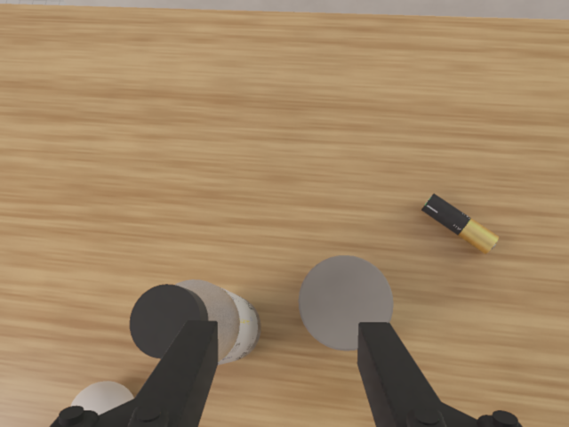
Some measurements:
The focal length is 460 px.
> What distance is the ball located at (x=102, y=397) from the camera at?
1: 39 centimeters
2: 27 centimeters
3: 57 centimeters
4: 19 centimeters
2
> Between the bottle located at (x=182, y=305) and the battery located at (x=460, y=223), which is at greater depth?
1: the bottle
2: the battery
2
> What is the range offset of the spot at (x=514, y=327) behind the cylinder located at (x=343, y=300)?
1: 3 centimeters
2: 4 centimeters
2
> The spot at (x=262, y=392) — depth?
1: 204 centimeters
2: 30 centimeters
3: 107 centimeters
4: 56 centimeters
2
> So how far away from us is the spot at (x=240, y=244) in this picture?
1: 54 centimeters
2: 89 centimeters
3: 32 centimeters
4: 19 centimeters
3
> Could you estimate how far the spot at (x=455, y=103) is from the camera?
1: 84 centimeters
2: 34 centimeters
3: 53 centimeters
2
